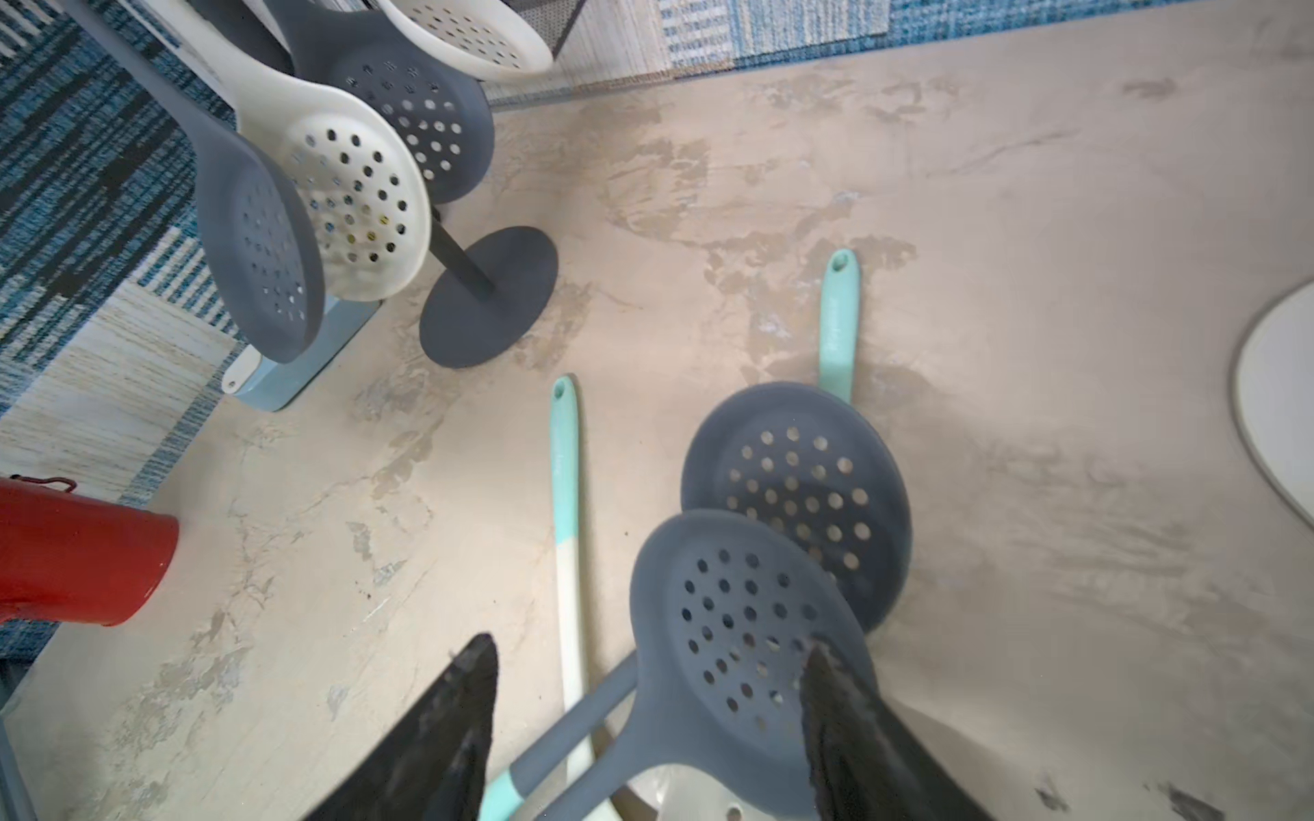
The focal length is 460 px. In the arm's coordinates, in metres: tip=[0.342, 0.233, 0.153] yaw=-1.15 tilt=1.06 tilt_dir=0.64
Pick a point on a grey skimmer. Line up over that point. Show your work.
Grey skimmer: pixel (732, 640)
Spot straight below the gripper: (751, 692)
Offset right in the image ≈ -0.004 m
Offset up in the image ≈ 0.017 m
Image right, in the arm's axes = (cos(yaw), sin(yaw)) = (cos(-1.15), sin(-1.15)) = (0.408, -0.913)
Image up, in the arm's axes = (-sin(yaw), cos(yaw)) = (0.913, 0.408)
Move = offset right × image right + offset up × image up = -0.004 × (0.408, -0.913) + 0.017 × (0.913, 0.408) = (0.014, 0.011) m
Target = tip + move = (0.342, 0.233) + (0.014, 0.011) = (0.356, 0.244) m
Distance to move = √(0.014² + 0.011²) = 0.018 m
Lined up before moving (within 0.02 m)? 0.018 < 0.02, so yes
